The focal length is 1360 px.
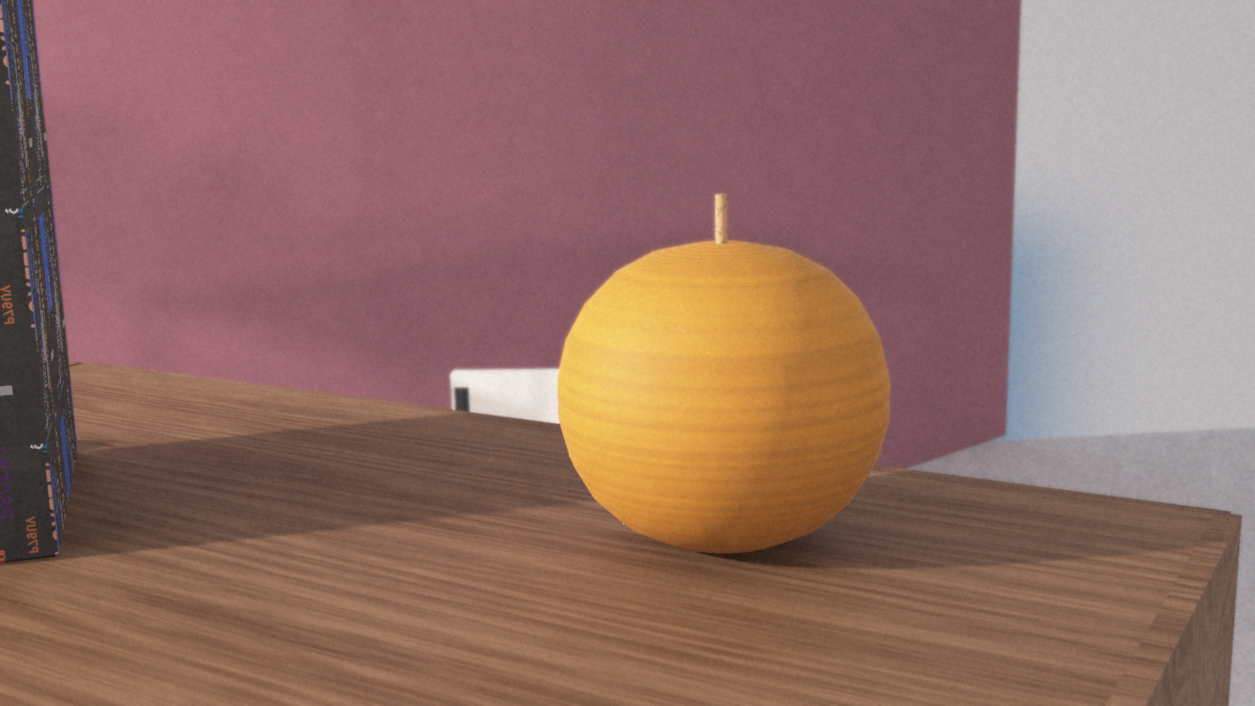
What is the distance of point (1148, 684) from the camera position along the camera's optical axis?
0.731 ft

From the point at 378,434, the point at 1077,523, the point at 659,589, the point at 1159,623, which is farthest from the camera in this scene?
the point at 378,434

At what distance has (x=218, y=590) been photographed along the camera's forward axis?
0.901ft

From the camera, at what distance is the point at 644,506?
272mm

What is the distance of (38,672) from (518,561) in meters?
0.10

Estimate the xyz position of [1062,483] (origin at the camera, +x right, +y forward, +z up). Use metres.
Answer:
(1.503, 4.711, -0.450)

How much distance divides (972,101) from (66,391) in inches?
190.70

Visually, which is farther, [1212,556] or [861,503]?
[861,503]

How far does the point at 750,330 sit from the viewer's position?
261 mm

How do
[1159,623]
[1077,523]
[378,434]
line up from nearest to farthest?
1. [1159,623]
2. [1077,523]
3. [378,434]

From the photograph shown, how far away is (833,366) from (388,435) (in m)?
0.17

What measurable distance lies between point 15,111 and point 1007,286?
5.19 m

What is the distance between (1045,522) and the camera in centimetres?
30.7

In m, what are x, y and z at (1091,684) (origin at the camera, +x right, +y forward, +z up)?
(0.076, 0.224, -0.055)

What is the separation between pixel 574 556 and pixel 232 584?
70 mm

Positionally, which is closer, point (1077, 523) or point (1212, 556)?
point (1212, 556)

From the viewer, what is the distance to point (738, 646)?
0.796 ft

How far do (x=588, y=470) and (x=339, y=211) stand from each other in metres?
3.04

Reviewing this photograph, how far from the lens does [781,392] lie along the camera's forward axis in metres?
0.26

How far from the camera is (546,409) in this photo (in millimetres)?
2589

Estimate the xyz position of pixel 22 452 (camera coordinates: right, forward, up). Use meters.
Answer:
(-0.129, 0.290, -0.021)

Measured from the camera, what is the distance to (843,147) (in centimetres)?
445.4
